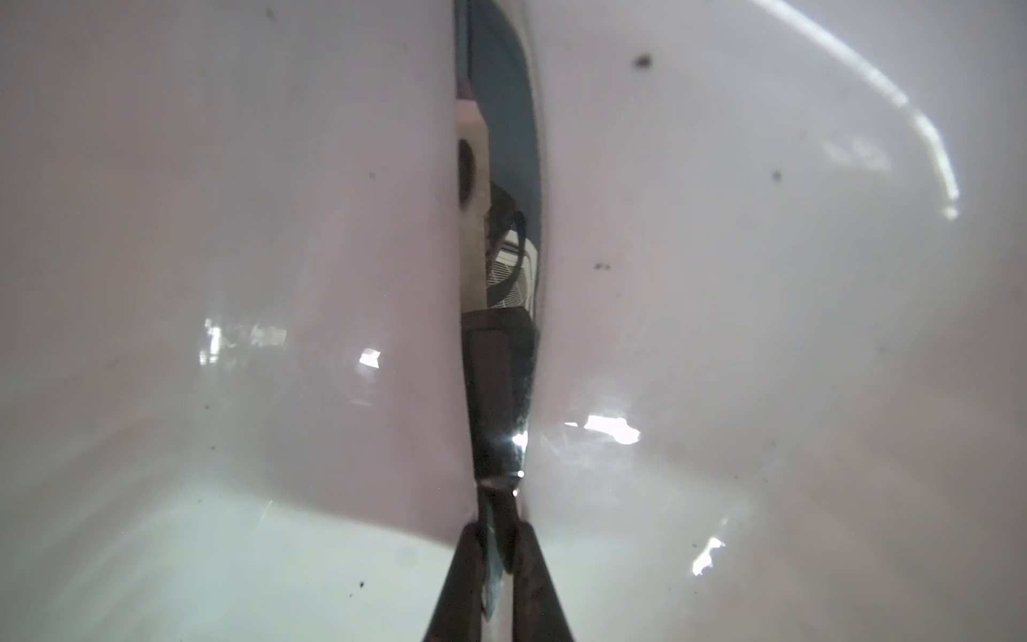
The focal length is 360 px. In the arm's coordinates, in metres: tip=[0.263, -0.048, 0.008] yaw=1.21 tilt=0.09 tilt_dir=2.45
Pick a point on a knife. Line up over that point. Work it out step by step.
Knife: at (500, 389)
Going straight down, the gripper lands at: (495, 537)
Error right in the picture ≈ 0.001 m
Error up in the picture ≈ 0.044 m
Picture right, in the arm's axes = (cos(yaw), sin(yaw)) = (cos(1.21), sin(1.21)) = (0.353, 0.936)
Picture up, in the arm's axes = (-sin(yaw), cos(yaw)) = (-0.936, 0.353)
Move = error right × picture right + error up × picture up = 0.001 × (0.353, 0.936) + 0.044 × (-0.936, 0.353) = (-0.041, 0.016) m
Target = tip + move = (0.263, -0.048) + (-0.041, 0.016) = (0.222, -0.032) m
Distance to move = √((-0.041)² + 0.016²) = 0.044 m
Lined up to begin with (within 0.02 m)? 0.044 ≥ 0.02, so no
